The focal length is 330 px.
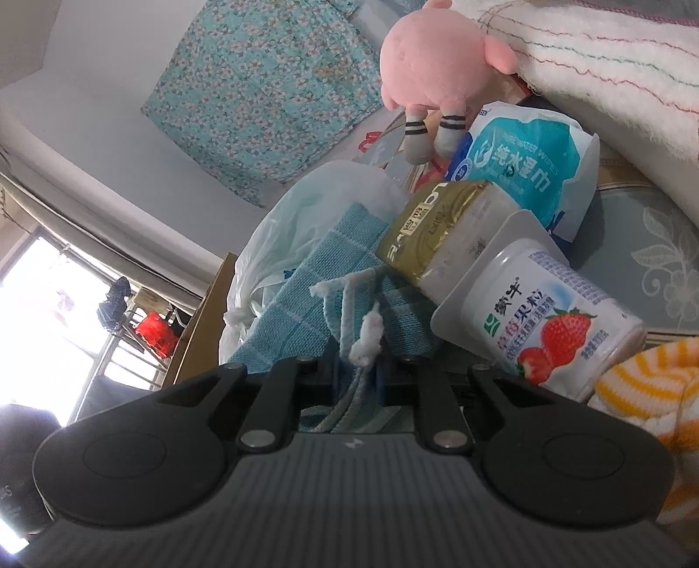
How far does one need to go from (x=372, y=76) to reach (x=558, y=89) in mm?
1519

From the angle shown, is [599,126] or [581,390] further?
[599,126]

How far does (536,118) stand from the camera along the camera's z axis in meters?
0.133

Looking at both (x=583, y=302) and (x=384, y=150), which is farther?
(x=384, y=150)

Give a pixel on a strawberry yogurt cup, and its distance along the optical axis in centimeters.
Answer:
(542, 323), 9.3 centimeters

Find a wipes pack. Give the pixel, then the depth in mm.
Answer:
[524,162], 134 mm

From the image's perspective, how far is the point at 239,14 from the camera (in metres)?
1.188

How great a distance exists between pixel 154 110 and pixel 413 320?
6.837 ft

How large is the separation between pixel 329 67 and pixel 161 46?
99.7 cm

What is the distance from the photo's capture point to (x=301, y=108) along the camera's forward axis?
153.3cm

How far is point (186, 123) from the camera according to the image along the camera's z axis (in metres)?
1.573

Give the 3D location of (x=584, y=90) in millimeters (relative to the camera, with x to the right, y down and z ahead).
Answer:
(119, -92, 119)

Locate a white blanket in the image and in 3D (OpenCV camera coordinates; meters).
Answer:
(590,79), at (0.115, -0.092, 0.107)

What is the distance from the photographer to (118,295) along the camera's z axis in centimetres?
183.0

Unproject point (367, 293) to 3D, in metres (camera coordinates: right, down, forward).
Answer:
(0.005, 0.010, 0.128)

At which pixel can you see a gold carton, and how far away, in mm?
(441, 227), 129 mm

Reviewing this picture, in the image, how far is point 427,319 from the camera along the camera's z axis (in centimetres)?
12.7

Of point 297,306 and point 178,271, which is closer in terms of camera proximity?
point 297,306

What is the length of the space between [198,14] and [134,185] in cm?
97.5

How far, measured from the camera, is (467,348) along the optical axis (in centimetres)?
13.0

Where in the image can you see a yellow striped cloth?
[647, 389]

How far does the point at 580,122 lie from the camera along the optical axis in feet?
0.502
